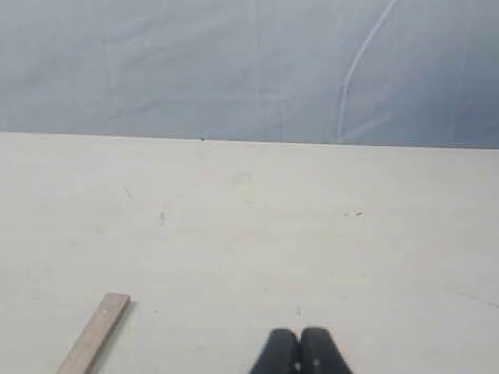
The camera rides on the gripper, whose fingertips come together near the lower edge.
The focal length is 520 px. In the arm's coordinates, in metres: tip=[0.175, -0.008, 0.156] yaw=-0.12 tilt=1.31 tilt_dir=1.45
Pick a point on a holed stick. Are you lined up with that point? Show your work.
Holed stick: at (82, 357)
Spot straight below the gripper: below the image
Error right in the image ≈ -0.136 m
Error up in the image ≈ 0.159 m
Image right, in the arm's axes = (cos(yaw), sin(yaw)) = (cos(-0.12), sin(-0.12)) = (0.993, -0.120)
Image up, in the arm's axes = (-sin(yaw), cos(yaw)) = (0.120, 0.993)
Move = error right · image right + error up · image up = -0.136 · (0.993, -0.120) + 0.159 · (0.120, 0.993) = (-0.116, 0.174) m
New position = tip + move = (0.175, -0.008) + (-0.116, 0.174) = (0.059, 0.166) m
Length of the move = √((-0.116)² + 0.174²) = 0.209 m
Lined up (within 0.02 m)? 0.209 ≥ 0.02, so no
